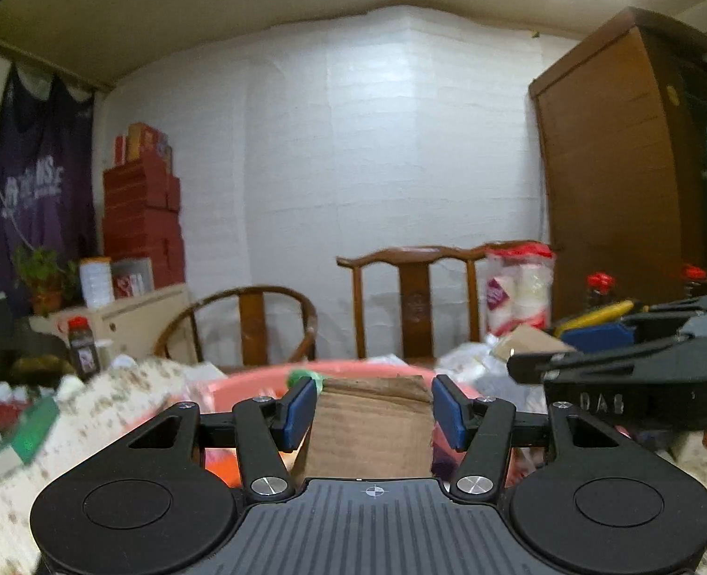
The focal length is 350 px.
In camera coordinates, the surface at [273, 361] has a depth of 1.55 m.
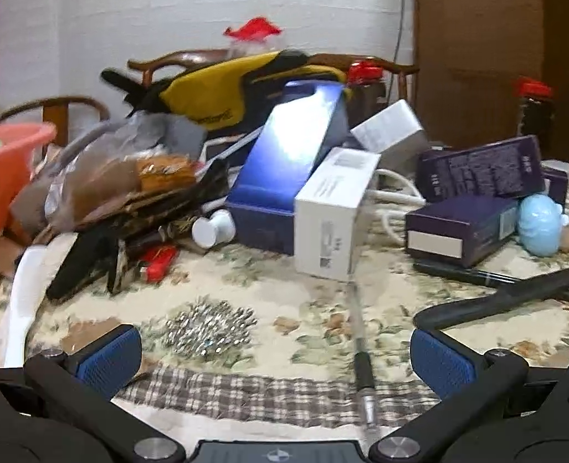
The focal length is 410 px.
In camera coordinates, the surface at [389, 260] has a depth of 0.35 m.
